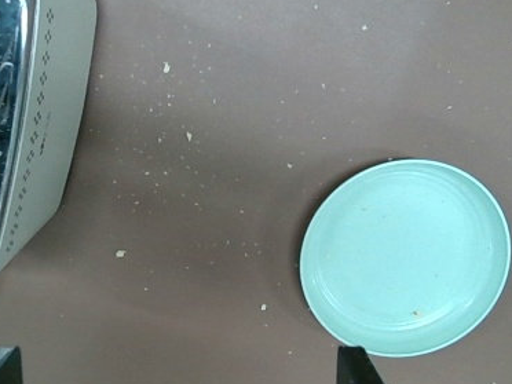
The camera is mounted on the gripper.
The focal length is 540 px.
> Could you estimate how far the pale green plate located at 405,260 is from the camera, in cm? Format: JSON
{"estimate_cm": 51.7}
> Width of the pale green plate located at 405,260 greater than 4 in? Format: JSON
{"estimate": true}
